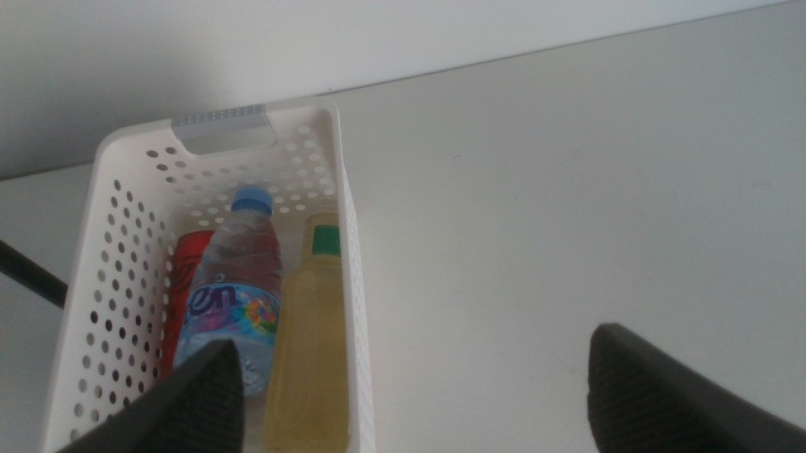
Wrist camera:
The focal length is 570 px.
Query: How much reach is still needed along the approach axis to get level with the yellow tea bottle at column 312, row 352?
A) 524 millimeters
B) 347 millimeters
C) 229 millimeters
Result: C
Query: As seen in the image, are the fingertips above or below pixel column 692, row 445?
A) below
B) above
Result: B
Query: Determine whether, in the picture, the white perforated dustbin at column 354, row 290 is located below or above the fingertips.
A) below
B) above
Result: B
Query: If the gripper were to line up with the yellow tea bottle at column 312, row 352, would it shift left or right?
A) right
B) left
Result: B
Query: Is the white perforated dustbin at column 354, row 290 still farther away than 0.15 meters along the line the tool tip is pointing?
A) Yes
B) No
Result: A
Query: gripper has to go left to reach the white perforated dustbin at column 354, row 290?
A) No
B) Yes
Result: B
